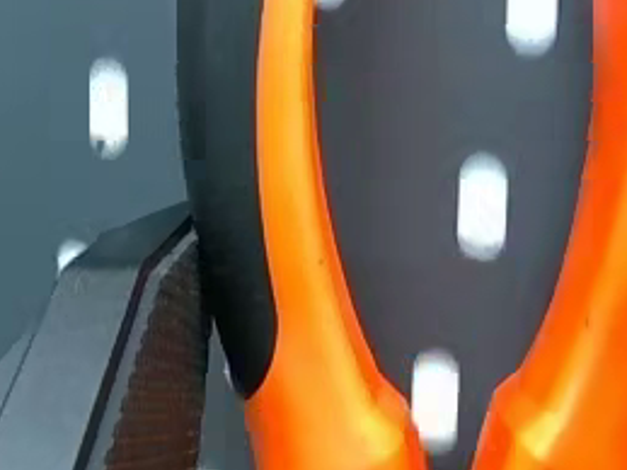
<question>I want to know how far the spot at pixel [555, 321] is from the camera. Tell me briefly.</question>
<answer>It's 8.9 centimeters away.</answer>
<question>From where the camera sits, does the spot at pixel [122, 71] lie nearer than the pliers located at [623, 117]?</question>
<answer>no</answer>
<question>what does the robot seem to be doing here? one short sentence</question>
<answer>it seems to be reaching for or gripping a tool by its orange and black handle.</answer>
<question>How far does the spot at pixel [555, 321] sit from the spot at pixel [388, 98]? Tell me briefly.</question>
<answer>approx 3.3 centimeters</answer>
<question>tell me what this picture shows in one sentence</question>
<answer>a close-up of a tool with orange and black handles in front of a dark grey panel with pale oblong slots, with part of a gripper at the lower left.</answer>
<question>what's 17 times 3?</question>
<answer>it's 51</answer>
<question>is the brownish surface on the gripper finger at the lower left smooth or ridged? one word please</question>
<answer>ridged</answer>
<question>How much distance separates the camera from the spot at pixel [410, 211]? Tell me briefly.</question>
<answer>Estimated at 10.9 centimeters.</answer>
